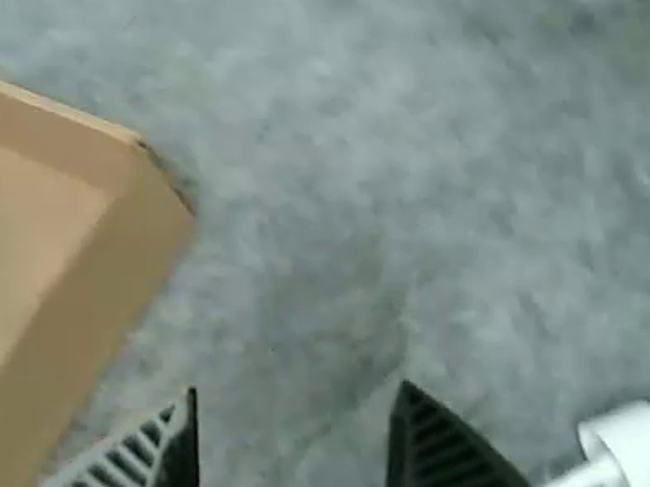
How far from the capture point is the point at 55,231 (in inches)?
12.63

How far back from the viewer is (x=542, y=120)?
275 mm

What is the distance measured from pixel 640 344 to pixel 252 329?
0.417 ft

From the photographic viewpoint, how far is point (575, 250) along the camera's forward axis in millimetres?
251

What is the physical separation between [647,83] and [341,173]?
0.110 meters

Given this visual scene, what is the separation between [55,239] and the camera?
0.319 metres

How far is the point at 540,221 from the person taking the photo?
258 millimetres

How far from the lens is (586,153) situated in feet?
0.871

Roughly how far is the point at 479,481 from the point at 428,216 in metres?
0.176

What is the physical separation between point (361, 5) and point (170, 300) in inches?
6.05

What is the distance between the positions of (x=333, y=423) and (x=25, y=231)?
171 millimetres

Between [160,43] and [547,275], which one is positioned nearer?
[547,275]

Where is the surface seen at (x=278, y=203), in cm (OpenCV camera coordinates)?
(-1.8, -1.6, 29.1)

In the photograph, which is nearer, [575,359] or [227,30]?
[575,359]

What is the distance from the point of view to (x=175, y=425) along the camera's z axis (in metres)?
0.113

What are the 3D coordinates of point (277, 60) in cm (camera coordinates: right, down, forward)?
(-2.1, -7.9, 32.7)

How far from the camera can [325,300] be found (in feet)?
0.876

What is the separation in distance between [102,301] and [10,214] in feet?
0.322

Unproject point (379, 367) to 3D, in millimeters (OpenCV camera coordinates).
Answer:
(18, 42, 251)

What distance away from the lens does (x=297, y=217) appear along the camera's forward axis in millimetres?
286

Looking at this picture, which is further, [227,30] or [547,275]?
[227,30]
